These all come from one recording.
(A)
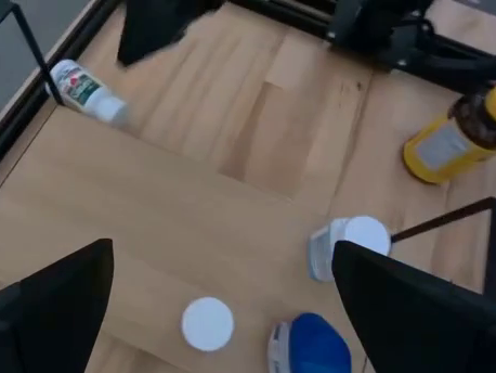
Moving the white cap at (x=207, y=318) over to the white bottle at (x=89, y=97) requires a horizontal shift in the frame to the left.
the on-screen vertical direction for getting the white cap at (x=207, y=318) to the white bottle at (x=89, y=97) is up
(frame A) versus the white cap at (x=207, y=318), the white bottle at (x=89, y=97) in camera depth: farther
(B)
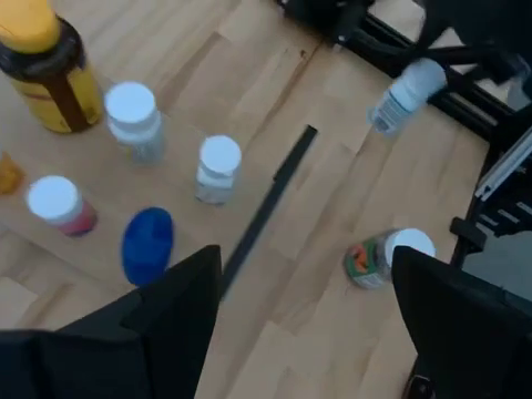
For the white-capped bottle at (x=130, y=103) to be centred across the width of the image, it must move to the right.
